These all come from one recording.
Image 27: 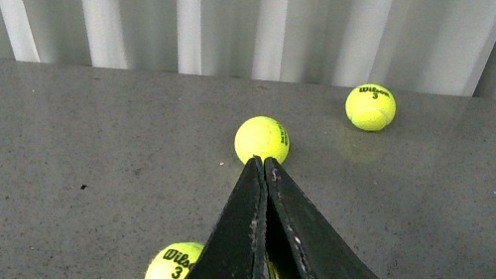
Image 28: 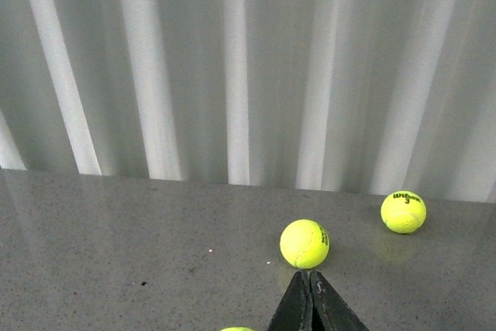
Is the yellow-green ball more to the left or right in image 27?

right

